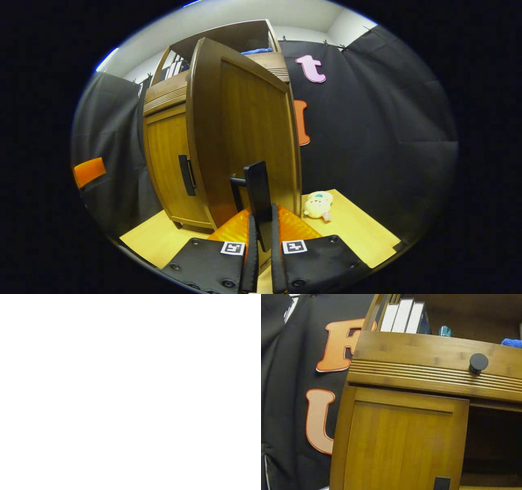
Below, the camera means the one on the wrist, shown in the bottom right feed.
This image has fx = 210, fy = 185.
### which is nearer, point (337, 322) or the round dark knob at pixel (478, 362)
the round dark knob at pixel (478, 362)

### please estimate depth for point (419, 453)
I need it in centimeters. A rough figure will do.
40 centimeters

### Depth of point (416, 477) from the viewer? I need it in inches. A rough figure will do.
15 inches

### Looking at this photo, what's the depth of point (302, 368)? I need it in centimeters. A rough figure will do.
102 centimeters

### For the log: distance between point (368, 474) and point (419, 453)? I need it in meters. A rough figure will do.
0.12 meters

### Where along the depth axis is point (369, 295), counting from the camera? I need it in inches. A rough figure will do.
43 inches

